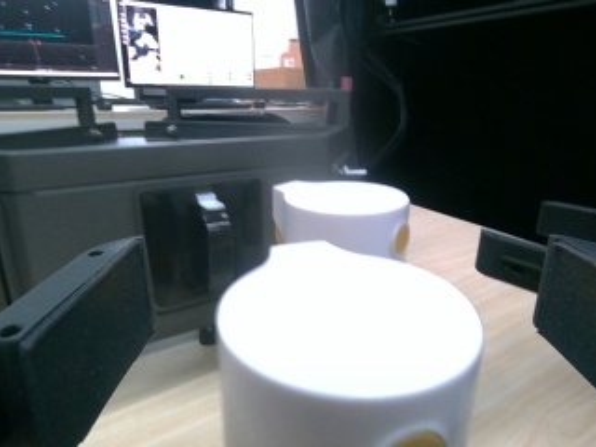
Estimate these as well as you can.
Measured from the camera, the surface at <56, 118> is 1.421 m away.
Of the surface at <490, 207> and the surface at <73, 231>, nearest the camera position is the surface at <73, 231>.
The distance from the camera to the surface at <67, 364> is 0.066 m.
